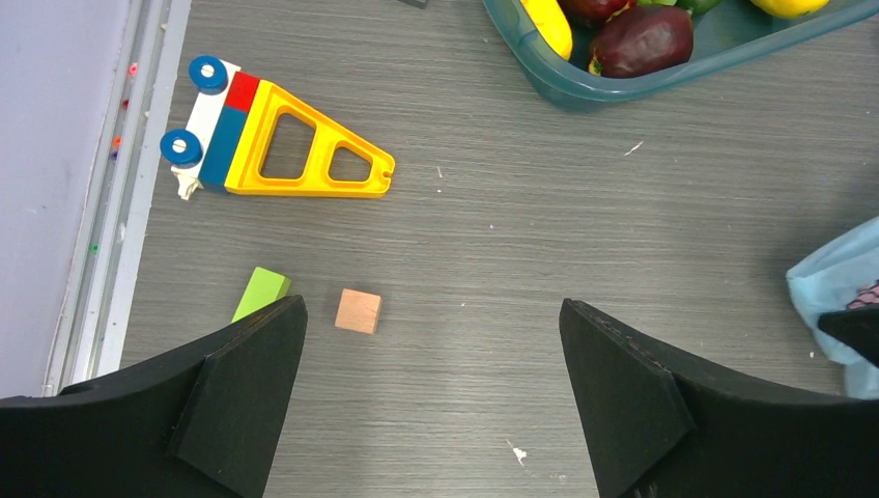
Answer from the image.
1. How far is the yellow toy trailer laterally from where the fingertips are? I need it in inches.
5.4 inches left.
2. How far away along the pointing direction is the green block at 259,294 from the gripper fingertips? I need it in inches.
About 4.5 inches.
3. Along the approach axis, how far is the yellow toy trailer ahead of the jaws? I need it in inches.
About 9.7 inches.
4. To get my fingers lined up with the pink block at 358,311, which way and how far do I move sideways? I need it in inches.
2.3 inches left.
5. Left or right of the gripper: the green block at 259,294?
Left.
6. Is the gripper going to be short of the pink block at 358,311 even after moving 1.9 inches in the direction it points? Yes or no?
Yes.
